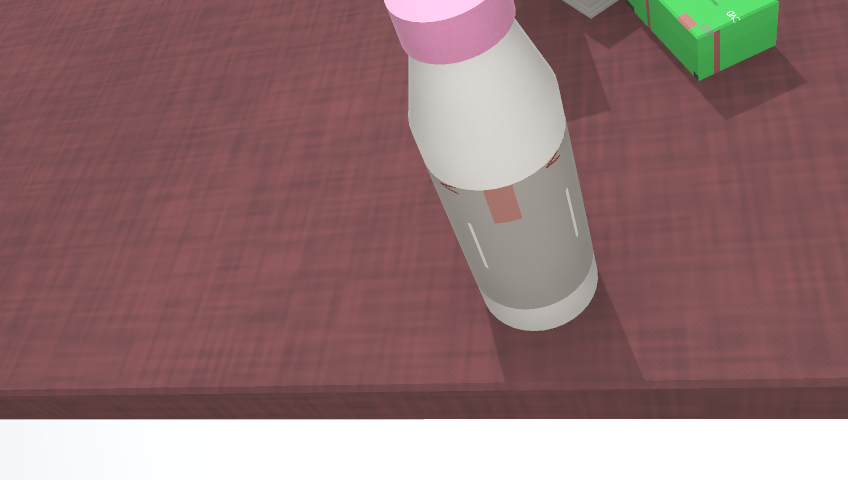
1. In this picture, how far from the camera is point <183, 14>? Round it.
about 47 cm
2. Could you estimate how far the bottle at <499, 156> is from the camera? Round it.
about 21 cm
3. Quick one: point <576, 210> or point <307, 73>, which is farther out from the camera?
point <307, 73>
